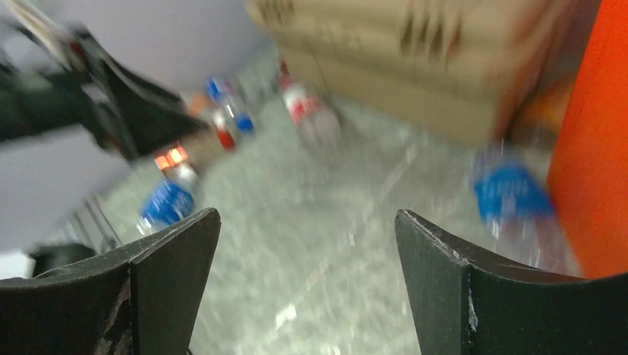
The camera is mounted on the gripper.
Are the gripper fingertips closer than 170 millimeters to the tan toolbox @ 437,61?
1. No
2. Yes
1.

